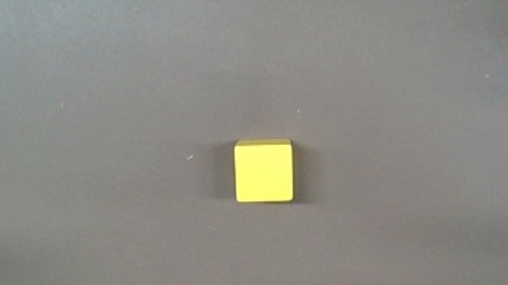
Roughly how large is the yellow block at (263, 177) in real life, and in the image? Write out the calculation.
Actual size ≈ 5.3 cm
Opposite edges: (263, 141), (263, 202)
Size in the image = 202 − 141 = 61 px
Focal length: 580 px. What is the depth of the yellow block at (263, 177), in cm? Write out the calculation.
Depth = focal length × actual size / size in the image = 580 × 5.3 / 61 = 50.4 cm
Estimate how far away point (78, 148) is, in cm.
55.7
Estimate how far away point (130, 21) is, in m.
0.530
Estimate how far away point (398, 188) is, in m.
0.553
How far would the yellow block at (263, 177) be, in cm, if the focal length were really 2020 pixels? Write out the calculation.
Depth = focal length × actual size / size in the image = 2020 × 5.3 / 61 = 175.5 cm
